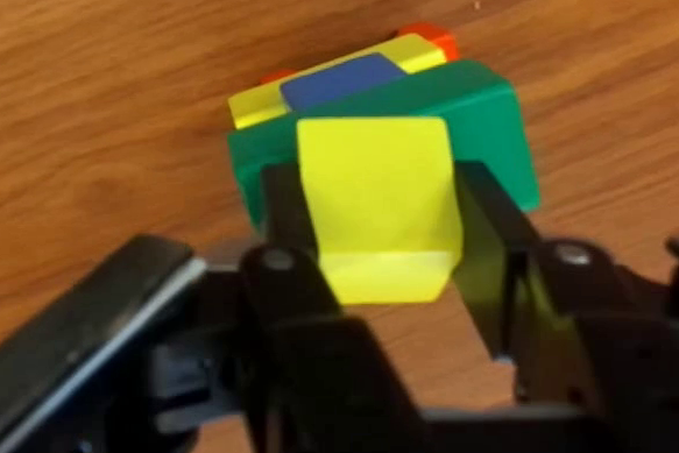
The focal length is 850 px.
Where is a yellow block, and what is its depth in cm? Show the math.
Position in the image: (373, 158)
Endpoints: (369, 118), (395, 301)
Size in the image = sqrt((395 - 369)**2 + (301 - 118)**2) = 185 px
Physical size ~ 3.5 cm
Depth = focal length * physical size / size in the image = 850 * 3.5 / 185 = 16.1 cm
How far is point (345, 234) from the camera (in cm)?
15.4
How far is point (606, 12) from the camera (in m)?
0.289
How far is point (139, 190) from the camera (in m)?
0.293
